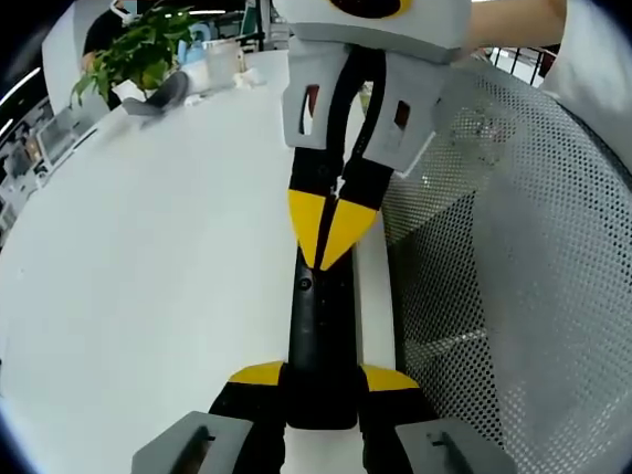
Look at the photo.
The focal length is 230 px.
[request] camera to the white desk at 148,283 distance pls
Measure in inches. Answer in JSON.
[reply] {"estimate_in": 6.1}
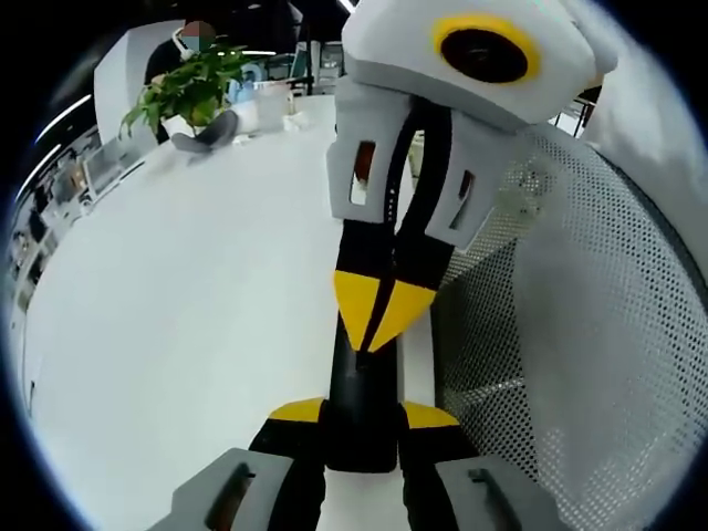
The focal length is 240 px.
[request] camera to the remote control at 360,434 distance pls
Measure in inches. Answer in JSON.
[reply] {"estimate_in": 4.5}
